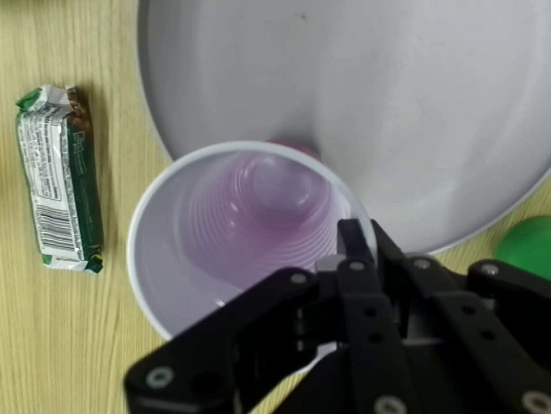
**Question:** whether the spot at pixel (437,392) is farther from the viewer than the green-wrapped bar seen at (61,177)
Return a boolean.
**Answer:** False

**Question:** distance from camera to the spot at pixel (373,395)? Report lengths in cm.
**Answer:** That's 7.3 cm.

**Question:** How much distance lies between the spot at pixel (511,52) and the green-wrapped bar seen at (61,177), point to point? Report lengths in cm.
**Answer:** roughly 28.1 cm

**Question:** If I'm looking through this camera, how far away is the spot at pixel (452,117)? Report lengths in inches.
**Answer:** About 10.2 in from the camera.

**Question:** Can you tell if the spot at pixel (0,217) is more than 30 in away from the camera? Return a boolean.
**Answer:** False

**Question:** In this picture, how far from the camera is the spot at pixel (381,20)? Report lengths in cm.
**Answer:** About 24.3 cm.

